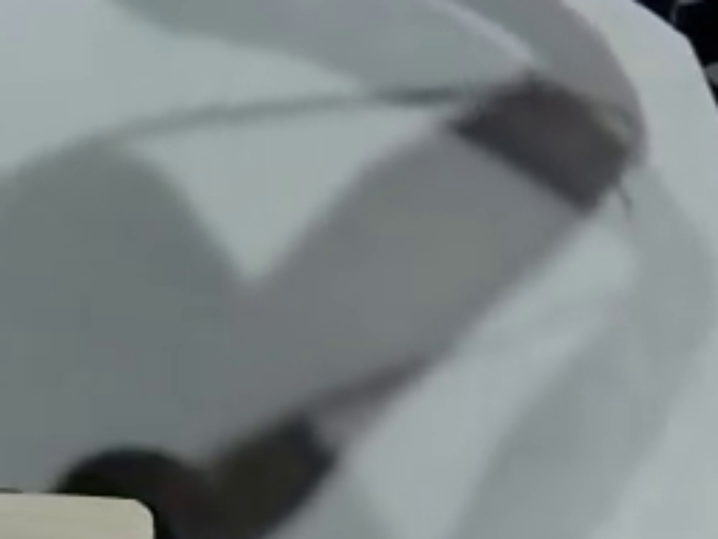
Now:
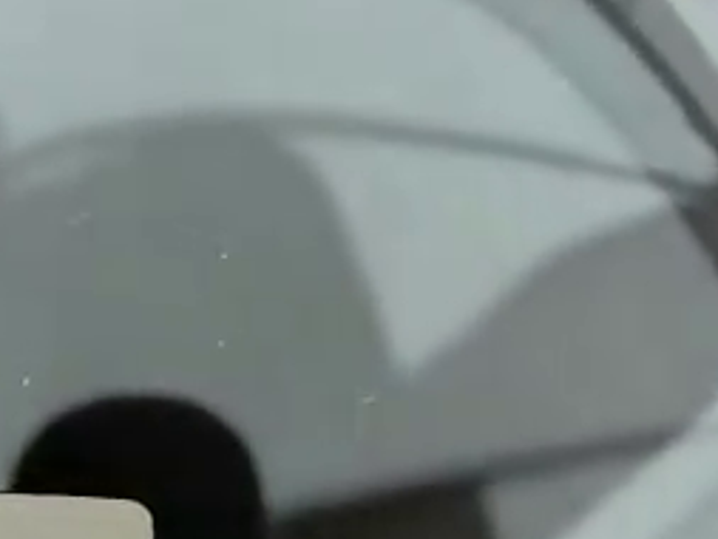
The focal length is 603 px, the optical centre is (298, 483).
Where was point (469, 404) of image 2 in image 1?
[182, 369]
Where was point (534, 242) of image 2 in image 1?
[250, 233]
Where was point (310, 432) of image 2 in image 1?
[48, 399]
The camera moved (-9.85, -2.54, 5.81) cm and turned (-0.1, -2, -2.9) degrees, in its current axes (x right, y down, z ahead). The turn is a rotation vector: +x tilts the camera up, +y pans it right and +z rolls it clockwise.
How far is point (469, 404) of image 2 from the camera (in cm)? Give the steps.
Match in image 1: (182, 369)
Lens distortion: small
Corrected for the turn = (182, 369) rotated by (0.1, 2, 2.9) degrees = (210, 363)
Disparity in x = 210 - 469 = -259 px
Pixels from centre = 210 - 298 = -88 px
Depth = (focal length * move right - pixels from centre * move ahead) / disparity = (603 * (-9.85) - (-88) * 5.81) / (-259) = (-5939.55 - (-511.28)) / (-259) = -5428.27 / (-259) = 21.0 cm
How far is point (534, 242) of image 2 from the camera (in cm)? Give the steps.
Match in image 1: (250, 233)
Lens distortion: too large to triangulate
Depth ~ 20.7 cm
